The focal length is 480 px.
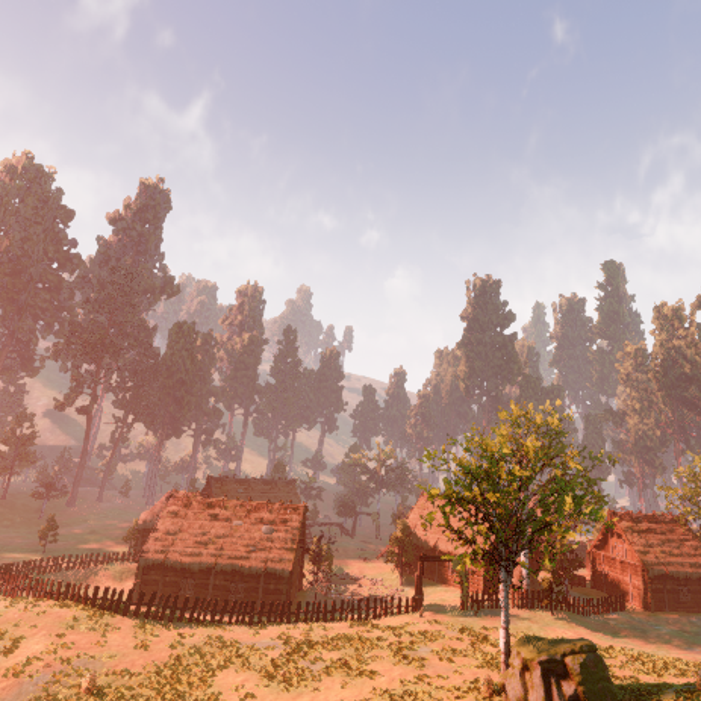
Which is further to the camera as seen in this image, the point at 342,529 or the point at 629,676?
the point at 342,529

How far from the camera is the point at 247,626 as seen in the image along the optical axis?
3226 cm

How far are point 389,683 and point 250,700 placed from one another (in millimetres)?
6138

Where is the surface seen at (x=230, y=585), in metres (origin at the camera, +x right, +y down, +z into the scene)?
(-9.37, 18.51, 41.73)

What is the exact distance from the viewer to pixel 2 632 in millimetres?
25946

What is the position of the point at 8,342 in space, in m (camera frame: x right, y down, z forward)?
(-55.10, -1.83, 82.42)

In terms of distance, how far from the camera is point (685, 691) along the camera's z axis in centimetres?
1775

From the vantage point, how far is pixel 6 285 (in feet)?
271

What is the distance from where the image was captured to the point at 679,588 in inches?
1793

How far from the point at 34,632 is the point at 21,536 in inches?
1505

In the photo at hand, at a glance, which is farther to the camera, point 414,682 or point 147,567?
point 147,567

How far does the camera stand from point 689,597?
4553cm

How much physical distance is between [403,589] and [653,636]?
21.7 meters

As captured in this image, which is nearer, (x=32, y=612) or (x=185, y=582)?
(x=32, y=612)

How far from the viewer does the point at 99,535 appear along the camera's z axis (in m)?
60.7

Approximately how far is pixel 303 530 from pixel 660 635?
30038 millimetres

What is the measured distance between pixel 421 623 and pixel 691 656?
54.1 feet

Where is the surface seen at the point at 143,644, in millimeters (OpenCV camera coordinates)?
(-10425, 14754, 27112)

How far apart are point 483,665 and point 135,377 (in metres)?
68.6

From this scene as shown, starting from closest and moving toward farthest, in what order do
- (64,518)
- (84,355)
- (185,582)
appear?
1. (185,582)
2. (64,518)
3. (84,355)

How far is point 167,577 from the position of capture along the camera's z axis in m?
42.0

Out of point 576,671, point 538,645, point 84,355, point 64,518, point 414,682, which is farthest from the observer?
point 84,355

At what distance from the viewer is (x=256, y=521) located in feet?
148
